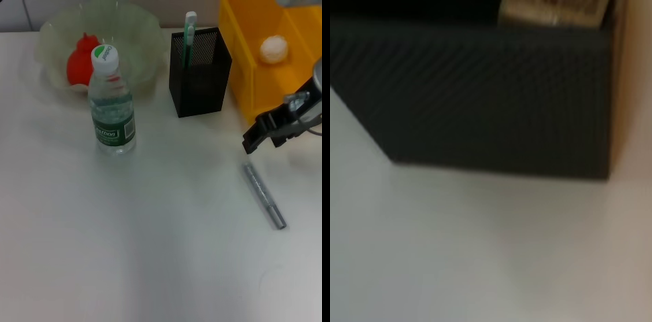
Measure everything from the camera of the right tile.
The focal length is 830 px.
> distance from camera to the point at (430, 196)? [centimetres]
26.6 cm
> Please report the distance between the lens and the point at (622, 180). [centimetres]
26.0 cm
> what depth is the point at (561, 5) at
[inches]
10.2 in
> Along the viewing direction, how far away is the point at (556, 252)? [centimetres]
25.5 cm
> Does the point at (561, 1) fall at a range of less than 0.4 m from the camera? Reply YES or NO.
YES
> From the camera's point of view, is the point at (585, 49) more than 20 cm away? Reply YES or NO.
NO
